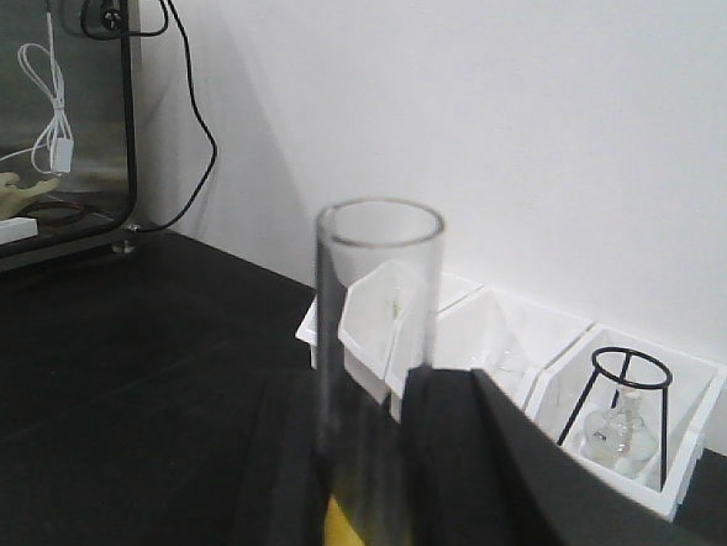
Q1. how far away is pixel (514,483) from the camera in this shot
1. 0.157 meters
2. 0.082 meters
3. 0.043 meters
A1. 2.

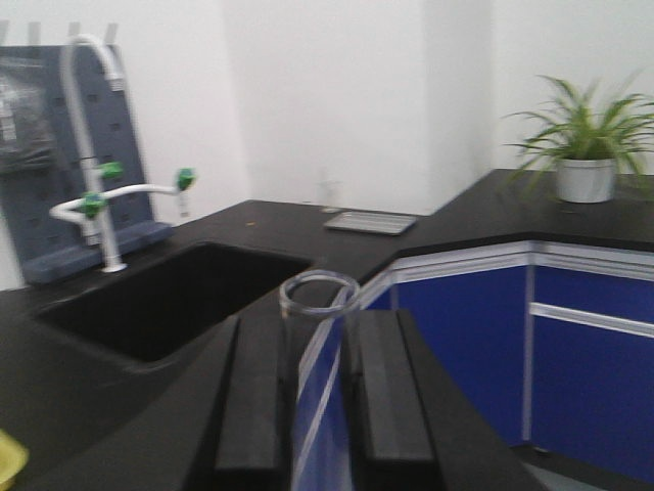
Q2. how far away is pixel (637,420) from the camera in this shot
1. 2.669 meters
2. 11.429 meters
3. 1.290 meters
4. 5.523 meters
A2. 3.

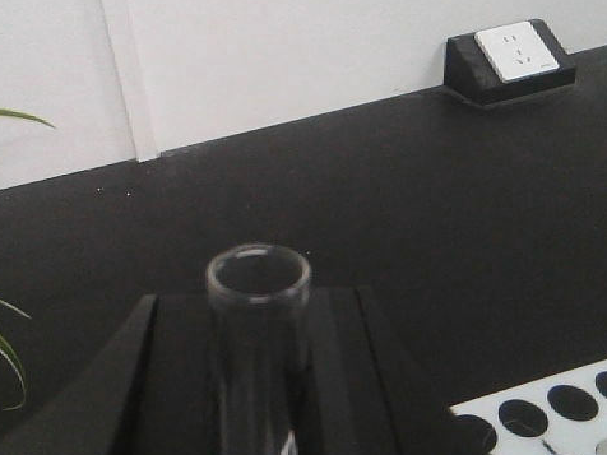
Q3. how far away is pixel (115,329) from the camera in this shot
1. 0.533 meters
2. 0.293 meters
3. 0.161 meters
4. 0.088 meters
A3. 1.

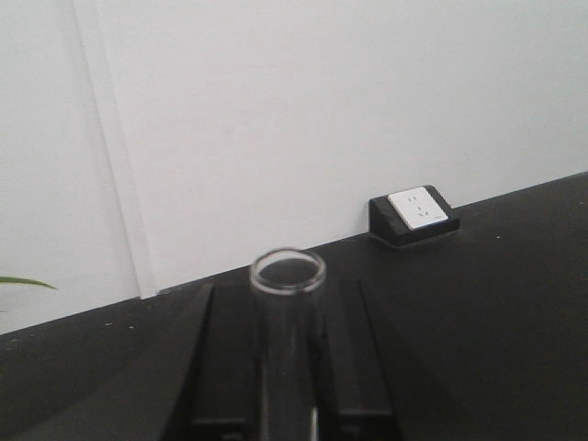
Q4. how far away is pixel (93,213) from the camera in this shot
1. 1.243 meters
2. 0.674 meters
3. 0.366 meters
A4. 2.

